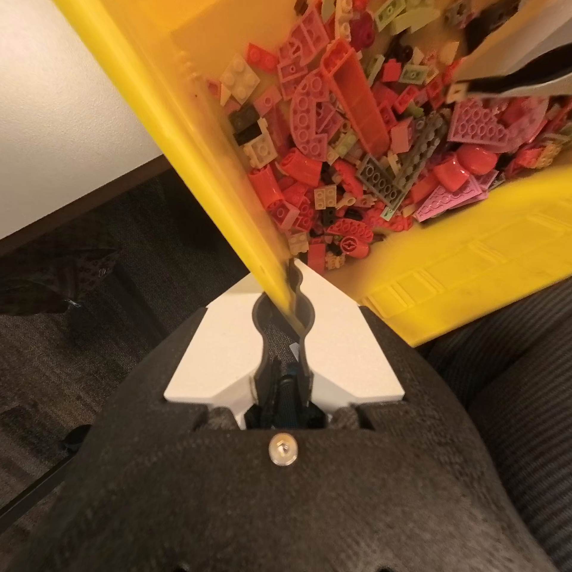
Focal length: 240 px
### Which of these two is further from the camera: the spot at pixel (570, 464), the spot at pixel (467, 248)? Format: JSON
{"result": "spot at pixel (467, 248)"}

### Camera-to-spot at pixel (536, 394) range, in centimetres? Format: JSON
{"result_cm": 13.6}

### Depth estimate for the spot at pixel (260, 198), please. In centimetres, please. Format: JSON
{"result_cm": 16.2}

